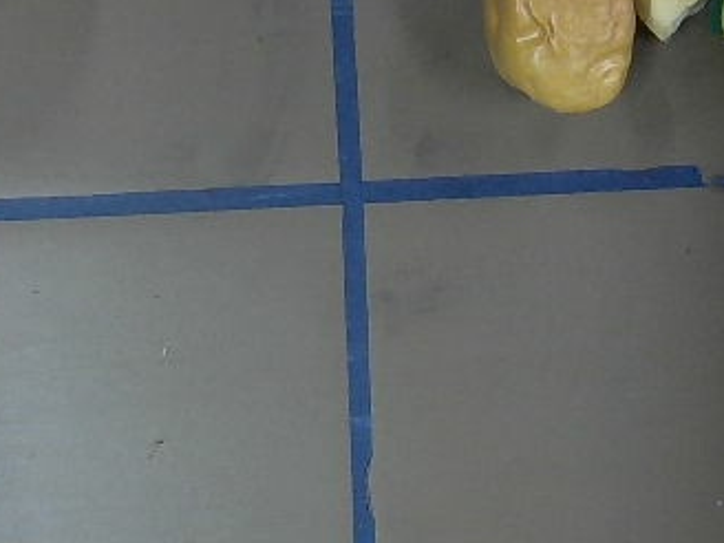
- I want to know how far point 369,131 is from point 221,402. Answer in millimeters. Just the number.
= 137
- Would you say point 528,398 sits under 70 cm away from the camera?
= yes
